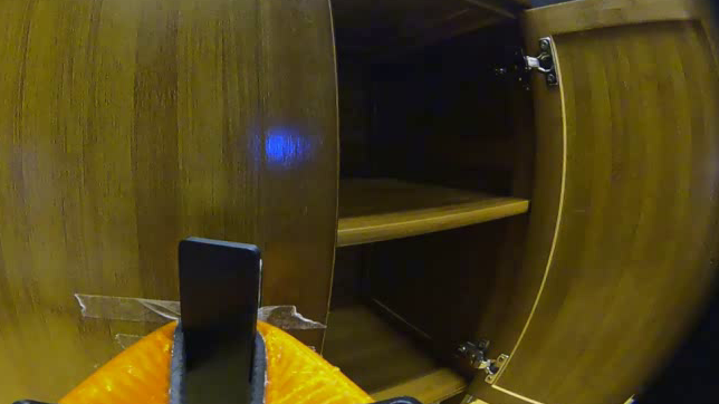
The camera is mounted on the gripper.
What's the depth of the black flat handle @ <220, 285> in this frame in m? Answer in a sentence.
Relative to the camera, the black flat handle @ <220, 285> sits at a depth of 0.112 m.
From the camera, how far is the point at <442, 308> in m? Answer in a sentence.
Along the camera's viewing axis, the point at <442, 308> is 0.481 m out.
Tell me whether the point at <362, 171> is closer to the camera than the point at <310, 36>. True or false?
False
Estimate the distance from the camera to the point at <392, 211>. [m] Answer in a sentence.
From the viewpoint of this photo, the point at <392, 211> is 0.301 m away.
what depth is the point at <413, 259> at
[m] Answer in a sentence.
From the viewpoint of this photo, the point at <413, 259> is 0.548 m away.
